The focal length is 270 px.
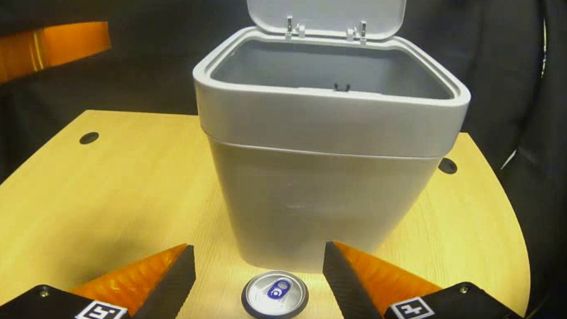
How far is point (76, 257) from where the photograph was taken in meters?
0.28

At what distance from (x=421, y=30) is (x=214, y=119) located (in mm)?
545

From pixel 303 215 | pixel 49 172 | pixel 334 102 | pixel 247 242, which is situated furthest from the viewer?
pixel 49 172

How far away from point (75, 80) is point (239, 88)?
712 millimetres

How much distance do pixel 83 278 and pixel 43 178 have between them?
290 millimetres

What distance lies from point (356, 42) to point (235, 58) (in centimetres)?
14.7

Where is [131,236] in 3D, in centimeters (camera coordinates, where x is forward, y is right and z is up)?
(33.1, -22.2, -13.7)

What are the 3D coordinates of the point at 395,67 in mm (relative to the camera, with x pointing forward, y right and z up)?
(282, 140, 122)

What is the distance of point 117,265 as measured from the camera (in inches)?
11.38

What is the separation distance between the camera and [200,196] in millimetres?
410

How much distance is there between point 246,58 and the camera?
0.914 ft

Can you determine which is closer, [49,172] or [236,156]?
[236,156]

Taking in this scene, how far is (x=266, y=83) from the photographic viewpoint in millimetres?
324

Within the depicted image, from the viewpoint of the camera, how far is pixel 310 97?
14.0 centimetres

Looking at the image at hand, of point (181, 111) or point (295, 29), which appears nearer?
point (295, 29)

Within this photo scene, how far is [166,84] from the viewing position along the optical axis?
0.56 metres

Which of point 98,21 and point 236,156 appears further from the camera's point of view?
point 98,21

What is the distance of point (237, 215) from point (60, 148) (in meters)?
0.53

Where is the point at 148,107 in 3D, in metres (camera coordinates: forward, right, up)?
(0.604, -0.348, 0.147)

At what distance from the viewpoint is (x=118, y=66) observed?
0.52 meters

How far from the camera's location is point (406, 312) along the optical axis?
7.2 centimetres

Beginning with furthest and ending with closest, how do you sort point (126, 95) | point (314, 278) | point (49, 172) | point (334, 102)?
point (126, 95) > point (49, 172) > point (314, 278) > point (334, 102)

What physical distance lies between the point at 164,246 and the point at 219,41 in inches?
17.98
